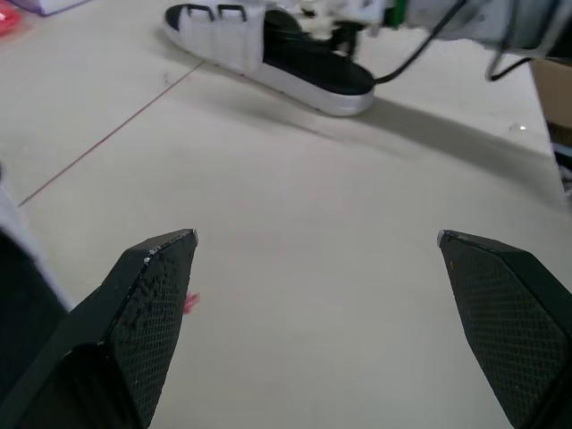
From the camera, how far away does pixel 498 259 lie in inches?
2.92

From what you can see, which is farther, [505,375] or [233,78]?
[233,78]

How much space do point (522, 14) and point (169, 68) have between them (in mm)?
361

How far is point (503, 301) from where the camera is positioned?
0.072 metres

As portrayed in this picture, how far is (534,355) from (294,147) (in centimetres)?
30.5

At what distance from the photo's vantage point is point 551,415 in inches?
2.38

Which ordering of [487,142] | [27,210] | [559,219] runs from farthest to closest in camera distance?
[487,142] → [559,219] → [27,210]

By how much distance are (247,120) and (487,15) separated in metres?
0.235

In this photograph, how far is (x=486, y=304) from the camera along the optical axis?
78 millimetres

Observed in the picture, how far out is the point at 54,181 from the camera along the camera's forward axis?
0.290 metres

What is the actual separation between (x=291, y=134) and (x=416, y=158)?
13.0cm

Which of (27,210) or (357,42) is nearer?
(27,210)

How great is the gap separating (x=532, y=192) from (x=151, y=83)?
42.1 cm

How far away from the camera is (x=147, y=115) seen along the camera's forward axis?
0.359m

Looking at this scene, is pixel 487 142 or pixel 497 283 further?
pixel 487 142

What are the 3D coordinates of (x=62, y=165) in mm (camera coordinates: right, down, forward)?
(-195, -43, 304)

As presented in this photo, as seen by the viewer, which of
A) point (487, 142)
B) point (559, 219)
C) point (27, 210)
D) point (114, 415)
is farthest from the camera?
point (487, 142)

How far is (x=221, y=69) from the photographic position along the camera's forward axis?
431 millimetres

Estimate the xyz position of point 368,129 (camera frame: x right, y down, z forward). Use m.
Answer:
(0.090, -0.095, 0.386)

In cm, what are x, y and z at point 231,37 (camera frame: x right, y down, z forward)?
(-5.7, -18.3, 36.2)

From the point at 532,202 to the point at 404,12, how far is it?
0.709 ft

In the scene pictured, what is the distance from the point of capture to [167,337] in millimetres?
79

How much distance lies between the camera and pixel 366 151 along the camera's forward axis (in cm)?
36.0
